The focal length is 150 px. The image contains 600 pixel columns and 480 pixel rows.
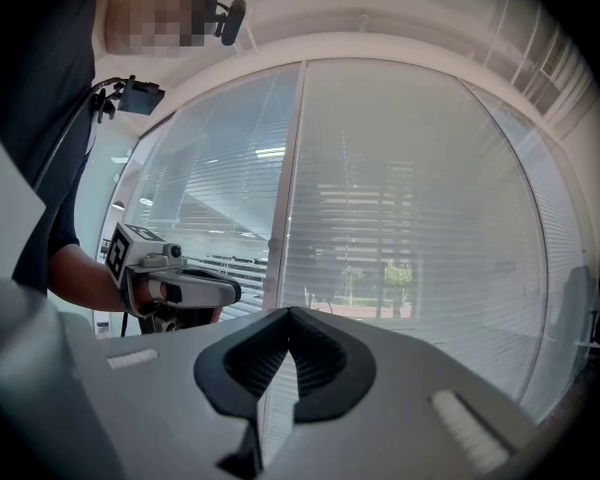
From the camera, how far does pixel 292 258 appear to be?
1.180ft

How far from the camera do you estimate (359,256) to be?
33.3 cm

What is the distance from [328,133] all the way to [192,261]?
0.626 m

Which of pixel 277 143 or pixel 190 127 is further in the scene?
pixel 190 127

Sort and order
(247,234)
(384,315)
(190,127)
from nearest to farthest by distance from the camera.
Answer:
(384,315), (247,234), (190,127)

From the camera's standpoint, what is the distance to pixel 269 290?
344 millimetres

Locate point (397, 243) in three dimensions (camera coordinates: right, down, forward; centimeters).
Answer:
(23.0, 0.9, 32.1)

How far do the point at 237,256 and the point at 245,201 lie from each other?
0.565ft

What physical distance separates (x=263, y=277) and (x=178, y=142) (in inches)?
37.97

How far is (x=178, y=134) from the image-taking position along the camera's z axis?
662 mm

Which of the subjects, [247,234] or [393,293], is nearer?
[393,293]

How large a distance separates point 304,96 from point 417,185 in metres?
0.603

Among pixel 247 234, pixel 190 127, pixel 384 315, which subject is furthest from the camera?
pixel 190 127

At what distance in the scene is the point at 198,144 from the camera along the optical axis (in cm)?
57.6

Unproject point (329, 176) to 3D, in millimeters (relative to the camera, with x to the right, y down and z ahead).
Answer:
(82, -177, 394)

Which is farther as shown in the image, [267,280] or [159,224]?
[159,224]

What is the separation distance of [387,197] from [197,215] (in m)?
0.609

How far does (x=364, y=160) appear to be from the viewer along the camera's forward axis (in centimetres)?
38.4

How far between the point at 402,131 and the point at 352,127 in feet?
0.564

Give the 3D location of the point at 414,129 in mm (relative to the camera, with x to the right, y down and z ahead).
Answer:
(405, -376, 372)

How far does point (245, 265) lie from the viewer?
39.4 cm

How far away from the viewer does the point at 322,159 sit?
0.411 m

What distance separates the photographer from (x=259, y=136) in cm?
50.2
